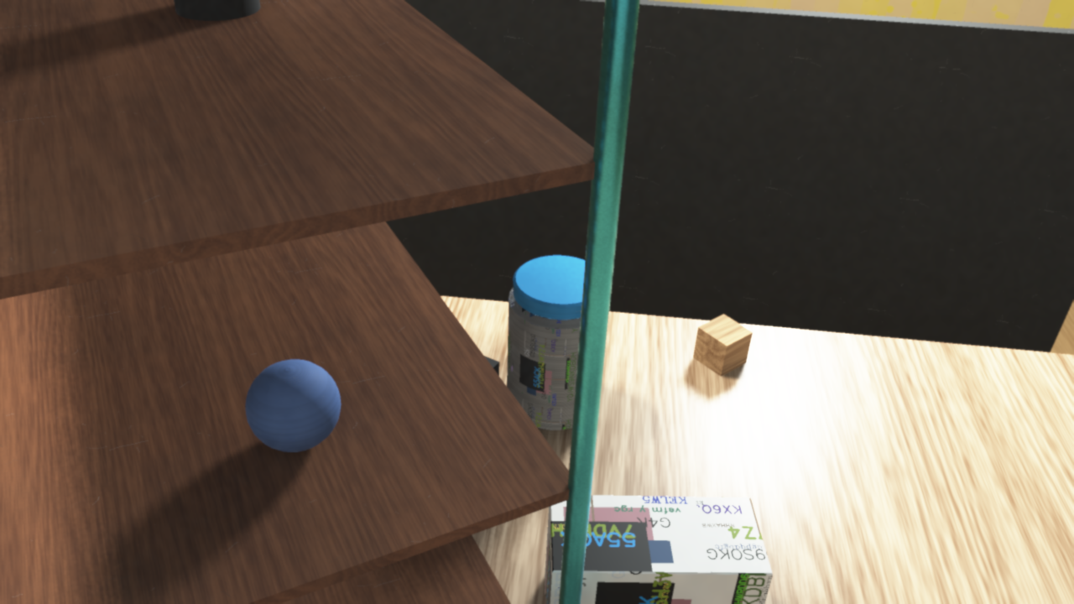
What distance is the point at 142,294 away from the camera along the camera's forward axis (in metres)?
0.574

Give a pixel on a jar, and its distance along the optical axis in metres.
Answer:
[545, 338], 0.695 metres

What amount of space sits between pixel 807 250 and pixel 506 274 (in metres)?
0.424

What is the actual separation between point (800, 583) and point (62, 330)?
0.514 metres

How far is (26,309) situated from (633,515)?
401mm

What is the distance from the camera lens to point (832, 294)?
1.263 meters

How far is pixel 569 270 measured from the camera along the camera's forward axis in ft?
2.367

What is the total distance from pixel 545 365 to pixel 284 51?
348 mm

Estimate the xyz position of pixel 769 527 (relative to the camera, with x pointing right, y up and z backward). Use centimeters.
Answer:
(17.6, -17.0, -67.5)

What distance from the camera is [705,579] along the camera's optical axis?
538 millimetres

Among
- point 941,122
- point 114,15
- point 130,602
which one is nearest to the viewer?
point 130,602

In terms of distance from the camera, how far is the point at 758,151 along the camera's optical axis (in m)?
1.157

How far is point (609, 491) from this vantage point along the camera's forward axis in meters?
0.700

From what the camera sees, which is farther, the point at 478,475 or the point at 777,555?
the point at 777,555

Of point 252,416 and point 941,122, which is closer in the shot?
point 252,416

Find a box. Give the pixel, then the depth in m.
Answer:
(664, 551), 0.548 m

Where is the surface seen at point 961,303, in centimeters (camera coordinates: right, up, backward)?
(59.1, -0.2, -124.7)

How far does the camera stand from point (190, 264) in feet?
1.986

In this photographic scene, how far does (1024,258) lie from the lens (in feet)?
3.932
